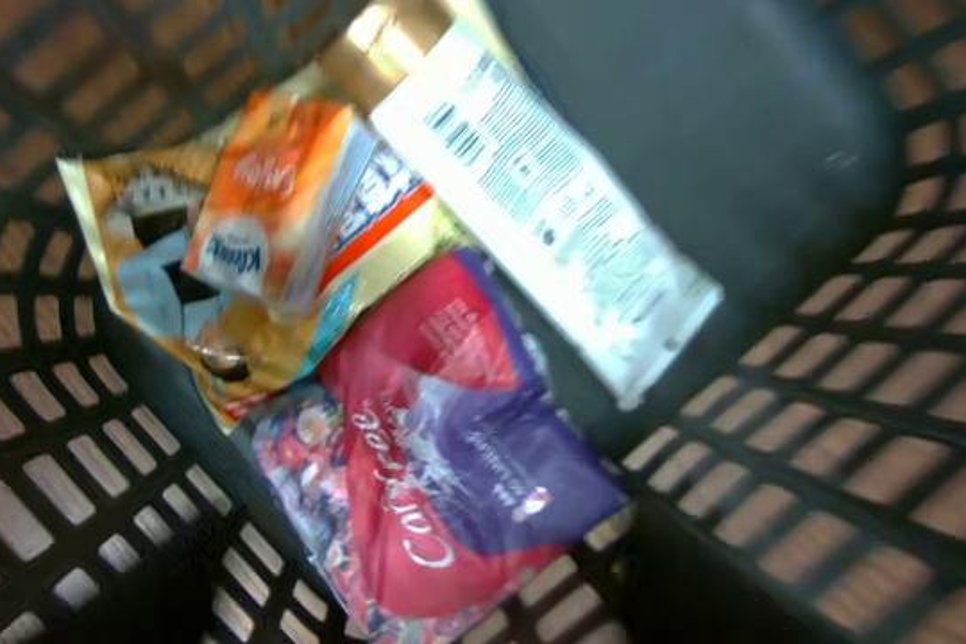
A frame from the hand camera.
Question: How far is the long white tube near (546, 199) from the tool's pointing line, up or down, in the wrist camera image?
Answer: Up by 1.4 cm

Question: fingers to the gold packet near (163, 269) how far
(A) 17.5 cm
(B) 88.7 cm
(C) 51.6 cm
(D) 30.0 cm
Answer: (A) 17.5 cm

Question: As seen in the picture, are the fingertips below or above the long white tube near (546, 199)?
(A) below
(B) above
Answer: (A) below

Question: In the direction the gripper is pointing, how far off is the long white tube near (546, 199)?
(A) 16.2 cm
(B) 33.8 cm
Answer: (A) 16.2 cm

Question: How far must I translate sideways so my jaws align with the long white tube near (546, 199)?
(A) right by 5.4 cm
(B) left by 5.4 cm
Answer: (A) right by 5.4 cm

